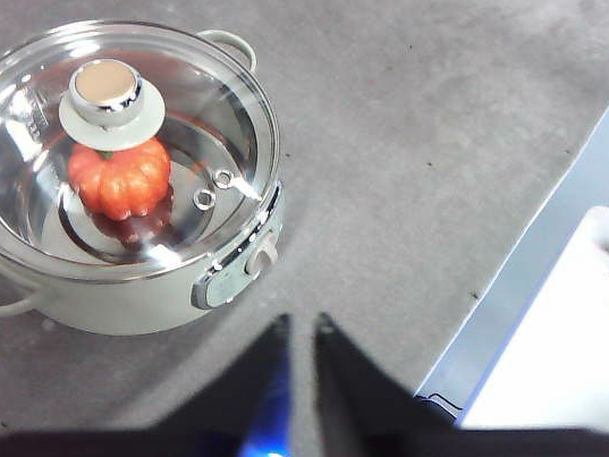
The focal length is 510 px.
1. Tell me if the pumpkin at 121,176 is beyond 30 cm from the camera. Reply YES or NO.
YES
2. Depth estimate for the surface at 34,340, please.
45.4 cm
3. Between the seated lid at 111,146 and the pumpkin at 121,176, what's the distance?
5.4 cm
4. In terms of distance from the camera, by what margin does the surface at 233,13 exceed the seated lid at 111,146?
30.9 cm
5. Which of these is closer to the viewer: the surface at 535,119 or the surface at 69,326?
the surface at 69,326
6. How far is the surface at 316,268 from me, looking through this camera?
51.9 cm
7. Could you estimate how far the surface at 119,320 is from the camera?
42.2 cm
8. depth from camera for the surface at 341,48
66.2 cm
